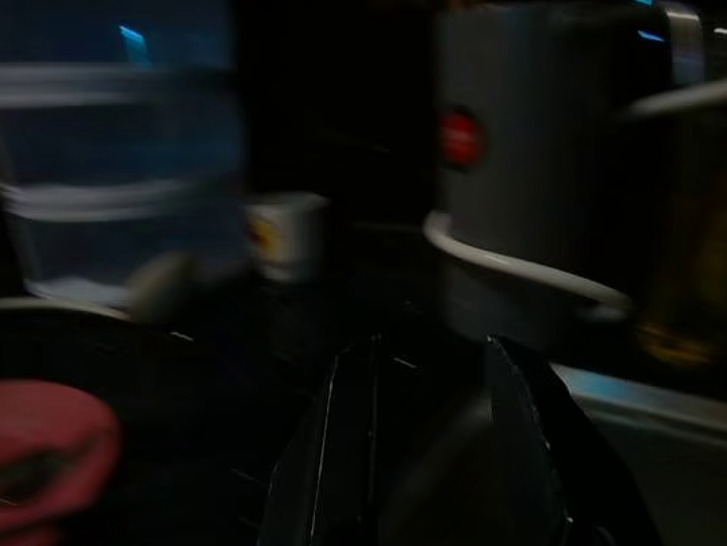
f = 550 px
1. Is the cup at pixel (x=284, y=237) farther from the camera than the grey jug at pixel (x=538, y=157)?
yes
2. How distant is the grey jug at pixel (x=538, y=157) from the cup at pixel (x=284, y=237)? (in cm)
28.4 cm
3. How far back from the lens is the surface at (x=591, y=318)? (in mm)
413 mm
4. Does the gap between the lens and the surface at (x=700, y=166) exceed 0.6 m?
no
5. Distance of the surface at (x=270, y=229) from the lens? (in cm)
55.7 cm
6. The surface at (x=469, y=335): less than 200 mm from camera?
no
